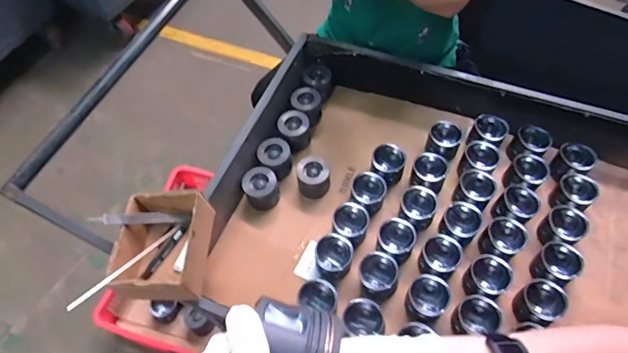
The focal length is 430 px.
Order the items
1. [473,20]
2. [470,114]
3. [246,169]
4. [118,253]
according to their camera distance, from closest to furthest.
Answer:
1. [118,253]
2. [246,169]
3. [470,114]
4. [473,20]

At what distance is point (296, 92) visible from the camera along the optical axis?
114.6 cm

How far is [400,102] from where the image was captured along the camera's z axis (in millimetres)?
1251

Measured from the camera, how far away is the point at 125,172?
5.761 ft

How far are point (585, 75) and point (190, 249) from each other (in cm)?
129.3

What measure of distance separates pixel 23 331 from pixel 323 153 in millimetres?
1224

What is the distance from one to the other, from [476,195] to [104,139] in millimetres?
1433

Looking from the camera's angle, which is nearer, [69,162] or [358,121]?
[358,121]

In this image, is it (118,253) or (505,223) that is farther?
(505,223)

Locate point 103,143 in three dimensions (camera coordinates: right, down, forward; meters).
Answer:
(-0.845, -0.132, 1.725)

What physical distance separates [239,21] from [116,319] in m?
1.466

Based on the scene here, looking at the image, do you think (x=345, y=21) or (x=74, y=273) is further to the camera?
(x=74, y=273)

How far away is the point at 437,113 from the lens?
4.020 ft

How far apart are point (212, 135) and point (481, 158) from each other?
1.051 m

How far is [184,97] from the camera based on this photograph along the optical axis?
167.9 cm

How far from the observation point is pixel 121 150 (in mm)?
1745

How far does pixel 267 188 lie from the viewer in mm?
1057

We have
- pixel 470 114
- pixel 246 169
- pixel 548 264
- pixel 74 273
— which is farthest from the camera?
pixel 74 273

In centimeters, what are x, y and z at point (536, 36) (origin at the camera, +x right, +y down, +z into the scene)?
(67.3, -42.3, 130.0)

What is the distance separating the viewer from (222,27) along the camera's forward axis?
7.079 ft

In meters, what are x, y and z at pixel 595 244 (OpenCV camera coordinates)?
(0.628, 0.153, 0.960)

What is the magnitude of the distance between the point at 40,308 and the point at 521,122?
167.6 centimetres

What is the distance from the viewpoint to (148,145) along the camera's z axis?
69.28 inches
